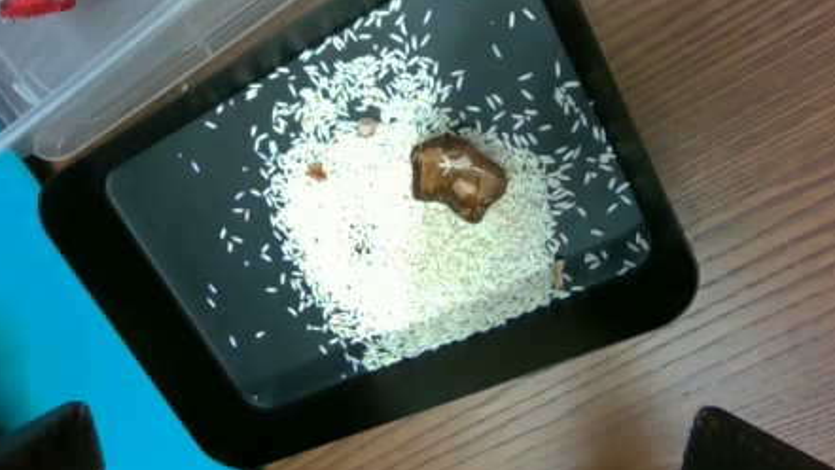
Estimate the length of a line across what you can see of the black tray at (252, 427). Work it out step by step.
Physical span ~ 19.7 cm
Opposite edges: (276, 38), (448, 401)
Apparent span = sqrt((448 - 276)**2 + (401 - 38)**2) = 402 px
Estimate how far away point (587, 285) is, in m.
0.305
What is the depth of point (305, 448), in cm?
33.0
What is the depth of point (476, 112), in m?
0.285
